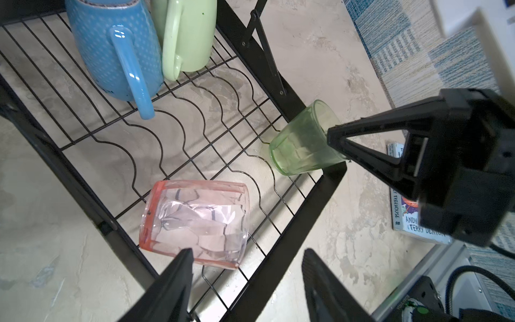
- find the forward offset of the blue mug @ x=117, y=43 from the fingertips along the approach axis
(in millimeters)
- Approx. 115 millimeters.
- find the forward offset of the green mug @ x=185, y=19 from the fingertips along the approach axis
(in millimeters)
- Approx. 175 millimeters.
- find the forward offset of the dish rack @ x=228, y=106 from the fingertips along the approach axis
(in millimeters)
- Approx. 229 millimeters.
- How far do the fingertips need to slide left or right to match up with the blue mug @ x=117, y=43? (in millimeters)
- Just about 112 millimeters to the left.
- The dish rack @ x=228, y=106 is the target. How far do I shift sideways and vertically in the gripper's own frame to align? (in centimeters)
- The gripper should go 3.3 centimeters to the left and 2.4 centimeters up.
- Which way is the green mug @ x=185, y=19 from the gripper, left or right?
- I'm going with left.
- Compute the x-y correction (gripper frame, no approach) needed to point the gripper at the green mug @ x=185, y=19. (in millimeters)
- The sideways and vertical offset from the gripper's axis to the green mug @ x=185, y=19 is 69 millimeters to the left and 124 millimeters up.
